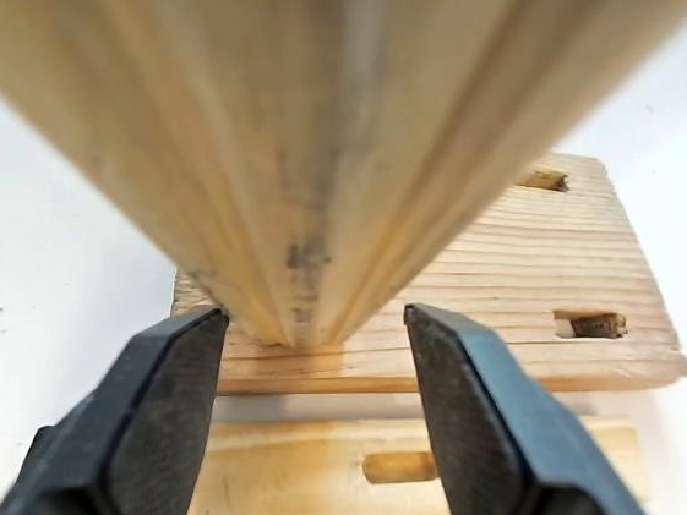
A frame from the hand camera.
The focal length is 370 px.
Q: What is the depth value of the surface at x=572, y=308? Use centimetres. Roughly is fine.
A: 16 cm
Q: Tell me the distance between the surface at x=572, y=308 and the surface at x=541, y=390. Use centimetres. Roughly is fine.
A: 12 cm
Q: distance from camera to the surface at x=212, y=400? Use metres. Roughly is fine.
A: 0.09 m
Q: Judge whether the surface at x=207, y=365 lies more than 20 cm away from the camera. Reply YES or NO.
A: NO
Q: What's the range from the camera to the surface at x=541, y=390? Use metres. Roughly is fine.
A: 0.06 m
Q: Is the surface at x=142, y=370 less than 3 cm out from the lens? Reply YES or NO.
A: NO
